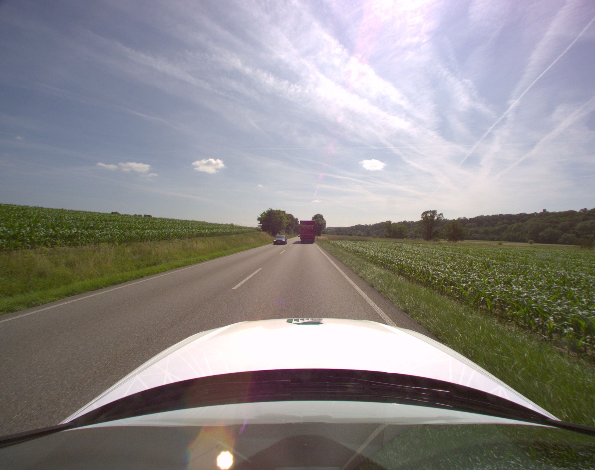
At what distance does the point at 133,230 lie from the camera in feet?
53.0

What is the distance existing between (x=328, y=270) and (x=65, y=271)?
9.90 metres

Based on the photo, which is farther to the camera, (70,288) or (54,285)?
(54,285)

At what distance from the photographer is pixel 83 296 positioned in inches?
229

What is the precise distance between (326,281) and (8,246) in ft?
40.6

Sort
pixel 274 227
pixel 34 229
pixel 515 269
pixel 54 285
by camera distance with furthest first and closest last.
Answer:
1. pixel 274 227
2. pixel 515 269
3. pixel 34 229
4. pixel 54 285

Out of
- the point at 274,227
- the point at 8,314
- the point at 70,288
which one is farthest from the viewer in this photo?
the point at 274,227

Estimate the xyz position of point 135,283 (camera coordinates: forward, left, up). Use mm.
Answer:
(7270, 5419, -1601)

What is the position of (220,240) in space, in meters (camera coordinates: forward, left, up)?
(25.63, 9.29, -0.78)

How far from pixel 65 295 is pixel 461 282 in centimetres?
1187

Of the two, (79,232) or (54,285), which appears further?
(79,232)

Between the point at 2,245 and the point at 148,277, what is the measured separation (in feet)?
20.2

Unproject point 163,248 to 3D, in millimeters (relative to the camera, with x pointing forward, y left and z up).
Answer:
(13759, 8562, -897)

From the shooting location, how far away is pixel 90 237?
41.2 feet

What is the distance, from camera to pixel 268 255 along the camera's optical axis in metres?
16.6

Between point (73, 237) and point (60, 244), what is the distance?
1.46m

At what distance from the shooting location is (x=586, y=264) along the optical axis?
1896 centimetres

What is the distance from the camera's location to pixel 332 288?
246 inches

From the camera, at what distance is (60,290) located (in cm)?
579

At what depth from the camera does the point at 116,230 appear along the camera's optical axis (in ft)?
50.1

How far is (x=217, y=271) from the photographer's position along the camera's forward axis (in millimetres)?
9436

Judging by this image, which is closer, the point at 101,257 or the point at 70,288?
the point at 70,288

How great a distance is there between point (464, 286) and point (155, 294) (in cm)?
901
